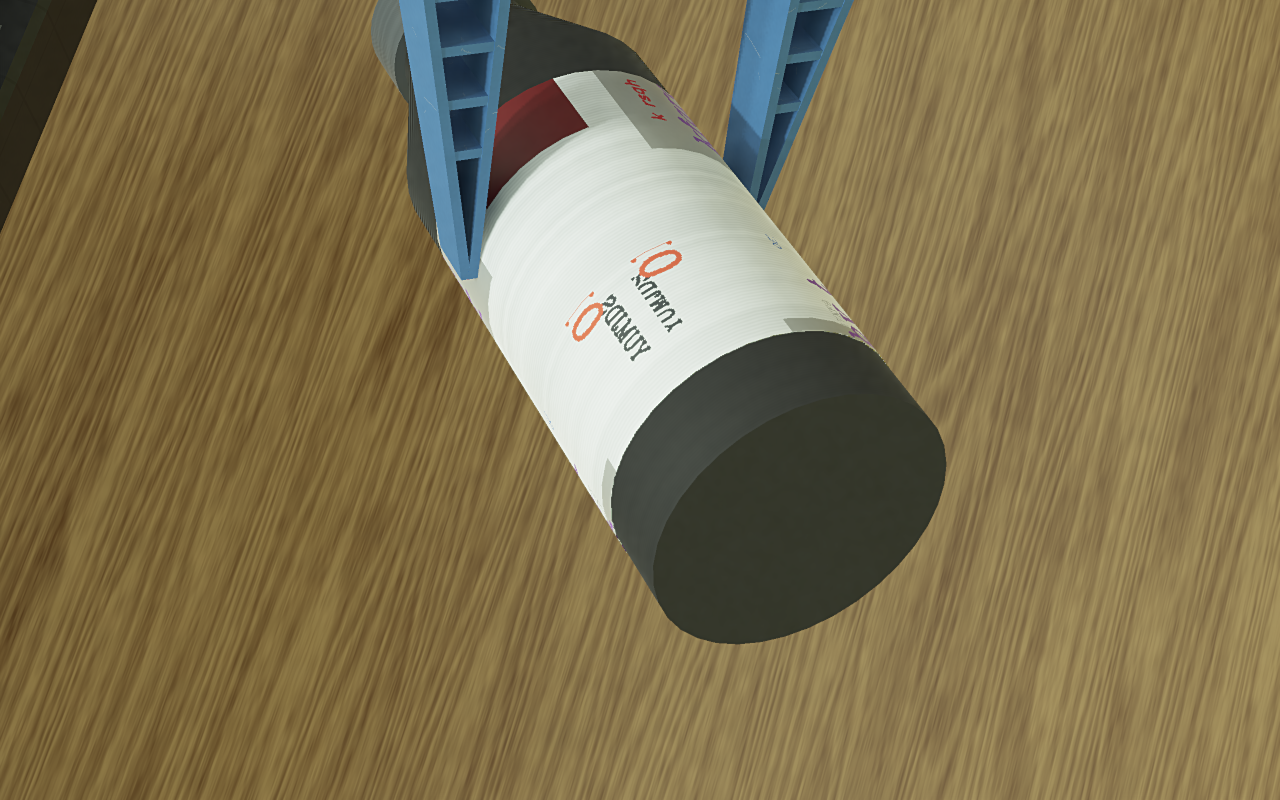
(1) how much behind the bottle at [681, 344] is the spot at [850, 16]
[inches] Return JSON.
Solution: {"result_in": 47.7}
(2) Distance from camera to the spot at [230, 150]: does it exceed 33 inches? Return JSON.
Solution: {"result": true}
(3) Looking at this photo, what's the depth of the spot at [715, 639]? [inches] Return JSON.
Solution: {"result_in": 13.6}
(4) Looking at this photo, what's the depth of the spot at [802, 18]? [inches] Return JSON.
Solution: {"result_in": 14.9}
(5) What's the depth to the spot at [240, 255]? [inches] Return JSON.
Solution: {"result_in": 58.1}
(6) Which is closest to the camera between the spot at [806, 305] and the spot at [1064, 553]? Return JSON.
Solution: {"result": "spot at [806, 305]"}
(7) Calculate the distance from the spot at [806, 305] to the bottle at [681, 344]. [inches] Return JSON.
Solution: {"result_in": 0.8}
